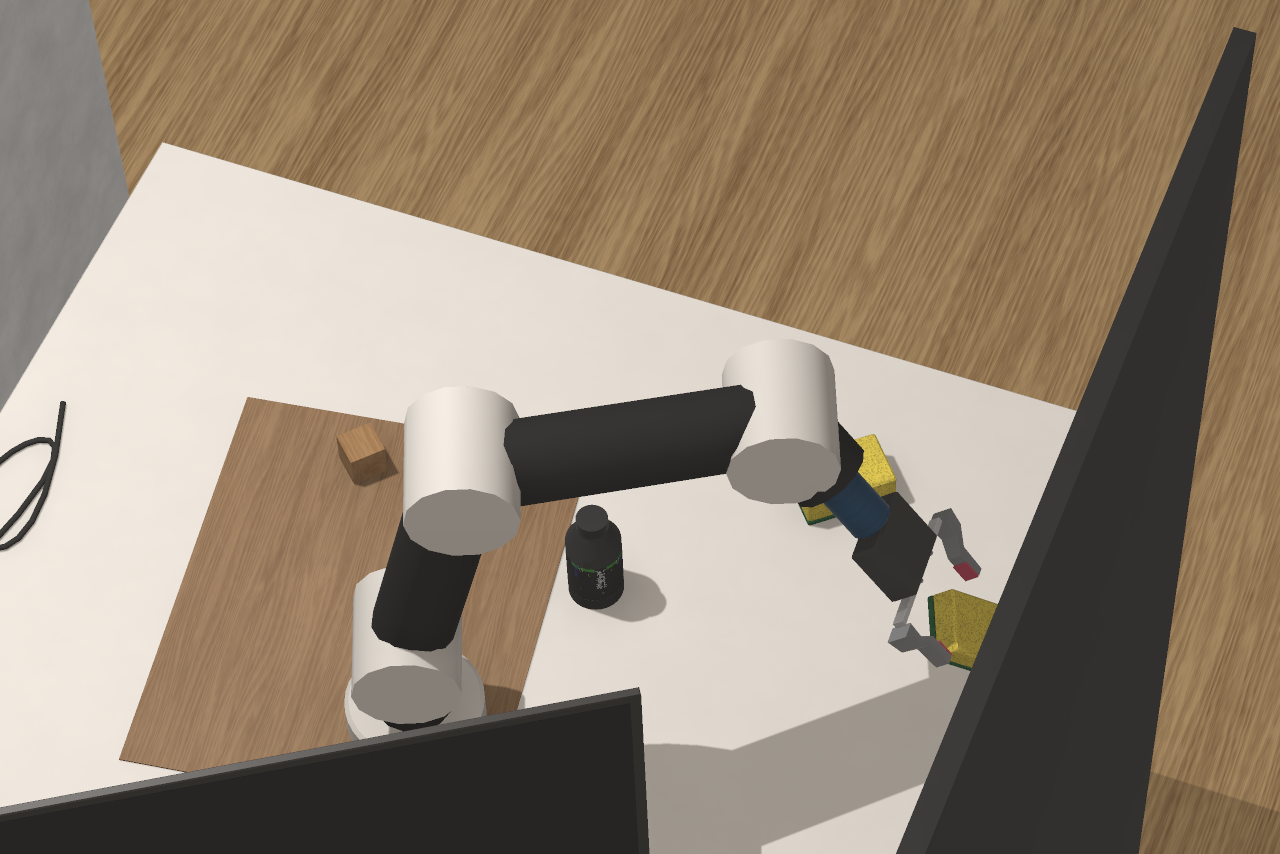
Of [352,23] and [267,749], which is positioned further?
[352,23]

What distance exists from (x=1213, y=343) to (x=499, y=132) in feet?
3.184

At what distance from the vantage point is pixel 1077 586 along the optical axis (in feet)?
10.832

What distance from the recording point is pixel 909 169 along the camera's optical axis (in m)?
5.174

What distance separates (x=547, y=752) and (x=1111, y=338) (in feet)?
1.823

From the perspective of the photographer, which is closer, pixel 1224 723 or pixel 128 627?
pixel 128 627

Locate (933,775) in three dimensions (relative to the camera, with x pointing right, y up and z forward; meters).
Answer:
(0.216, -0.257, 2.955)

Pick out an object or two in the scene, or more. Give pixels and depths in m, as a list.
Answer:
- bottle (594, 559): 3.679 m

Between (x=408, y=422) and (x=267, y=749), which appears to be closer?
(x=408, y=422)

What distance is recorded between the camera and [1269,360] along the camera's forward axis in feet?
16.328

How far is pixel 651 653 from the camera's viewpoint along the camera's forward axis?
12.182 feet

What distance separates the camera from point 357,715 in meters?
3.639

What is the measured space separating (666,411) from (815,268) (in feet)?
5.619

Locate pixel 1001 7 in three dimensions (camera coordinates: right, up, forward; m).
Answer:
(0.481, 0.559, 5.334)

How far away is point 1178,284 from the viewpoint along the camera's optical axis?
3.360 metres

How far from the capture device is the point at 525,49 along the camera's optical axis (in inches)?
209.21

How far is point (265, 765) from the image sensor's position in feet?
10.153

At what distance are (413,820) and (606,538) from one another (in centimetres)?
54.1
